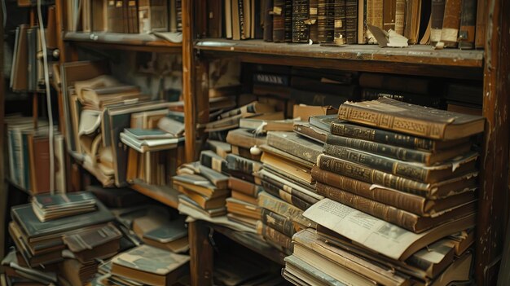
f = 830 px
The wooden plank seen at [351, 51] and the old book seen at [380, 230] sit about 0.38 m from each other.
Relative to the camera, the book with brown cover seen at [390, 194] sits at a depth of 1.44 m.
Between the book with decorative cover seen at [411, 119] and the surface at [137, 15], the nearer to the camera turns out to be the book with decorative cover seen at [411, 119].
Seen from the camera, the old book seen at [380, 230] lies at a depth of 1.44 m.
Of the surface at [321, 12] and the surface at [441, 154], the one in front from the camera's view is the surface at [441, 154].
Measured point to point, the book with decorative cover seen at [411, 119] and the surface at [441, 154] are 0.08 m apart.
